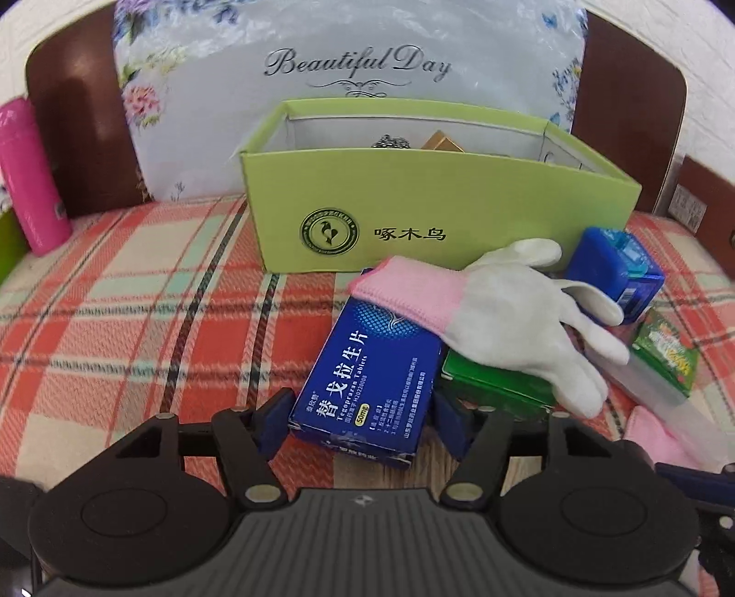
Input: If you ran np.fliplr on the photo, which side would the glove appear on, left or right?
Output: left
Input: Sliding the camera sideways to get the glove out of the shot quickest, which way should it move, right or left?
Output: left
